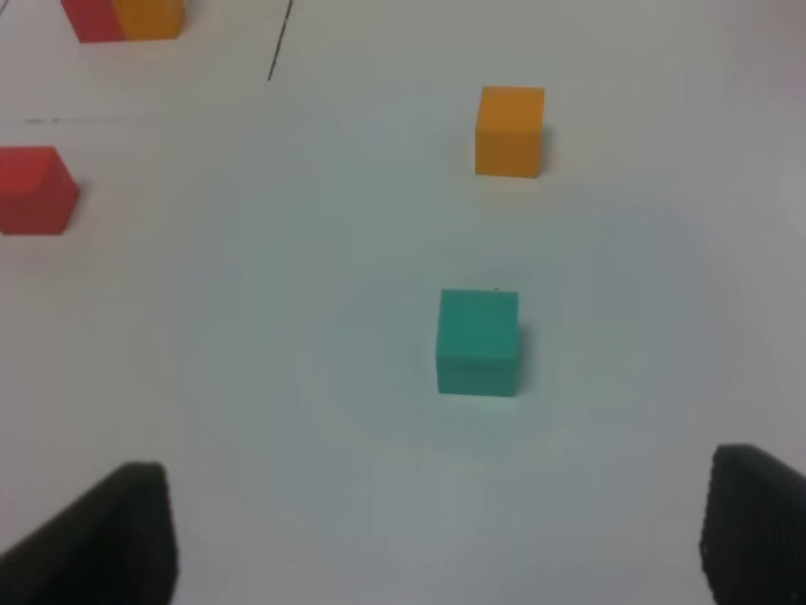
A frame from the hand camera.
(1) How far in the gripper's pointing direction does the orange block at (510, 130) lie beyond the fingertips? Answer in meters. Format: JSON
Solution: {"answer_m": 0.378}
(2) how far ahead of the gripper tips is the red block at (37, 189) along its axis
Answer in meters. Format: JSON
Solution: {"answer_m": 0.378}
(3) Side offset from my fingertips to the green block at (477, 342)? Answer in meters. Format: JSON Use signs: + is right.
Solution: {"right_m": 0.042}
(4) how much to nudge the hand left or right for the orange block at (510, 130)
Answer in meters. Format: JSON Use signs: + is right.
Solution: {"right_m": 0.074}
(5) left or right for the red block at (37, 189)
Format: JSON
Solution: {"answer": "left"}
